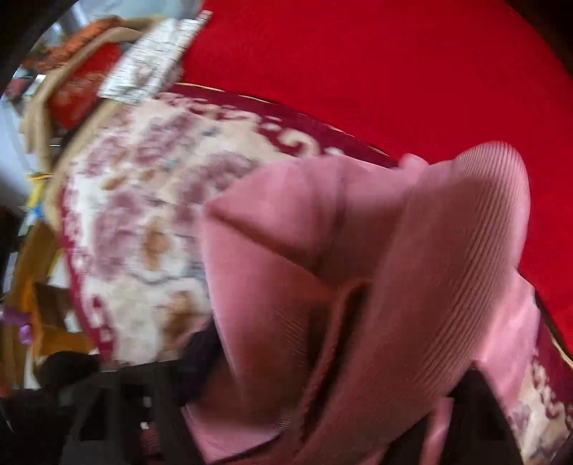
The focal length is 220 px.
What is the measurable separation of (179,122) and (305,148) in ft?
0.814

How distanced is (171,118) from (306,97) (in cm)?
25.5

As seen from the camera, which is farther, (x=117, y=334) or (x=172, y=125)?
(x=172, y=125)

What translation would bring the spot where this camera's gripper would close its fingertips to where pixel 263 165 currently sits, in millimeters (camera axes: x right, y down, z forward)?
(-31, -135, 107)

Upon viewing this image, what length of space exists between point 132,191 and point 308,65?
32.7cm

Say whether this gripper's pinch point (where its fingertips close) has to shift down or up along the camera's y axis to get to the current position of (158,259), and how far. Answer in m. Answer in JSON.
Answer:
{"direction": "up", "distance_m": 0.028}

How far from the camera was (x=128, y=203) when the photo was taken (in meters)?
0.234

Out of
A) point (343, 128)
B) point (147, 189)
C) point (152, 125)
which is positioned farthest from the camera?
point (152, 125)

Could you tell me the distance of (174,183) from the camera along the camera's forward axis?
0.760 ft

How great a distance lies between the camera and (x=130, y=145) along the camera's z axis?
30.4 centimetres

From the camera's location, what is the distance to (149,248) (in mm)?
208

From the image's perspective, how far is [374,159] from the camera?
236 mm

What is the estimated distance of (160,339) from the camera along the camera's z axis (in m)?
0.179

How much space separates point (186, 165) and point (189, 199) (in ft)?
0.178

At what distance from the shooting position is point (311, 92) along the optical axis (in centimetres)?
27.4

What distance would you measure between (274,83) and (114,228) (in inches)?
13.35

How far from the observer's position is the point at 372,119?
0.246 metres

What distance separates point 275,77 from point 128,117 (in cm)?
38.8

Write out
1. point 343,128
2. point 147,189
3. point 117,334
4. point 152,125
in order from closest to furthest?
point 117,334 < point 147,189 < point 343,128 < point 152,125

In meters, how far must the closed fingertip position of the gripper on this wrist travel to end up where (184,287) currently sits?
0.125

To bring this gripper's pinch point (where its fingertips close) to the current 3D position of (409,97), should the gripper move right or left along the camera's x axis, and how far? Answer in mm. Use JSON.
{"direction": "right", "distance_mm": 155}

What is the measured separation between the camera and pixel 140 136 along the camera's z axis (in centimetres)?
31.0

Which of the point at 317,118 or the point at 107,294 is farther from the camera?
the point at 317,118

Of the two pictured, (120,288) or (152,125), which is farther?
(152,125)

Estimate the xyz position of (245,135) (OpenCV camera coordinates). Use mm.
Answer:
(-57, -150, 251)

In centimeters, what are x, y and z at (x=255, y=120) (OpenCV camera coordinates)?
(-4.8, -18.2, 26.3)

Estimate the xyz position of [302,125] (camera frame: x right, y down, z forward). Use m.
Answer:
(0.017, -0.167, 0.257)
